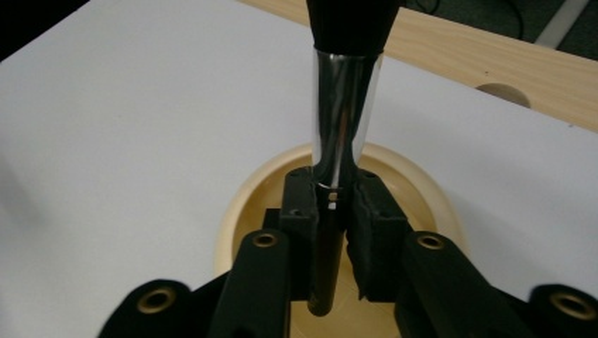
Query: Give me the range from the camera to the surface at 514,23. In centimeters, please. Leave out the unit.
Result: 112
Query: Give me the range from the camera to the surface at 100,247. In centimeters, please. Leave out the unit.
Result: 25
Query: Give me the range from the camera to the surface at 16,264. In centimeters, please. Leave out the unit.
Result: 26
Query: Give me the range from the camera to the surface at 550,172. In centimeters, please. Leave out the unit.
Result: 21
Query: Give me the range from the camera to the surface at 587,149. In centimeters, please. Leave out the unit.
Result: 21
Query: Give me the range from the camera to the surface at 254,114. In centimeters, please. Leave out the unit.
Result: 28
